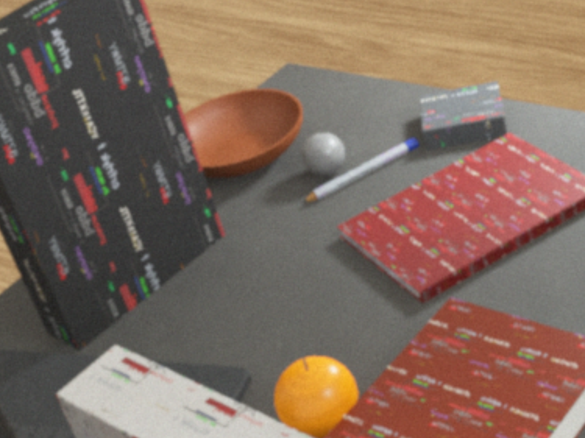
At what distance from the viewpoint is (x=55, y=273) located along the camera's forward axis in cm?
109.5

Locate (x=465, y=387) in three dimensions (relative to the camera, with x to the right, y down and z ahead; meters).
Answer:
(0.130, 0.127, 0.928)

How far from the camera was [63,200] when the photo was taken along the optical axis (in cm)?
108.1

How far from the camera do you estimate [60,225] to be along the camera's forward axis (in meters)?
1.085

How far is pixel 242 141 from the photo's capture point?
53.91 inches

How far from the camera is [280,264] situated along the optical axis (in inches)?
46.07

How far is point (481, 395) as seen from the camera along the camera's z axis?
91.8 centimetres

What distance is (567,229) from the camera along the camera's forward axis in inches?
43.47

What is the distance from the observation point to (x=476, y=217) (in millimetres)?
1131

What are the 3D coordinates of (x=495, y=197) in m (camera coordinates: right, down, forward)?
(0.189, -0.020, 1.149)

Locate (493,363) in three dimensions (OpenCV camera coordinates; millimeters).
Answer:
(153, 111, 941)

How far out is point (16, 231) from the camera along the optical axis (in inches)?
42.34
